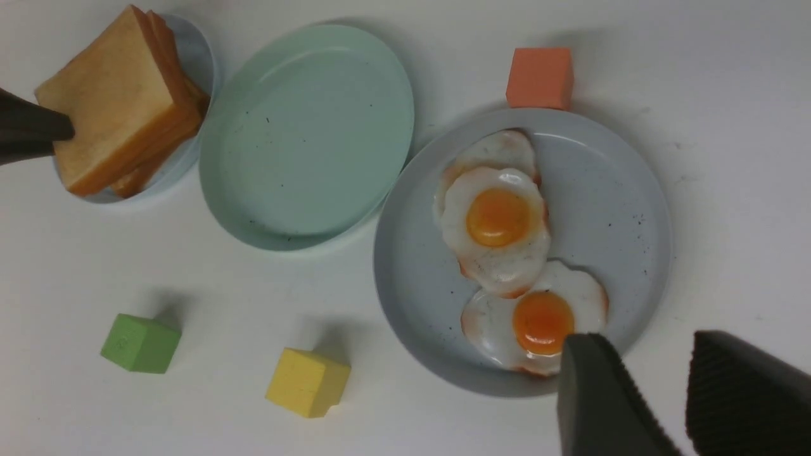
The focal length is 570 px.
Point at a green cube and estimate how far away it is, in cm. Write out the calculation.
Location: (139, 347)
Endpoints: (129, 370), (151, 320)
Span in the image = sqrt((151 - 129)^2 + (370 - 320)^2) = 55 px
Physical span ≈ 3.9 cm
Depth = focal length * physical span / span in the image = 570 * 3.9 / 55 = 40.4 cm
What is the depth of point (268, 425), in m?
0.41
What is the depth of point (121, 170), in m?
0.48
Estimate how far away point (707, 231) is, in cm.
34.2
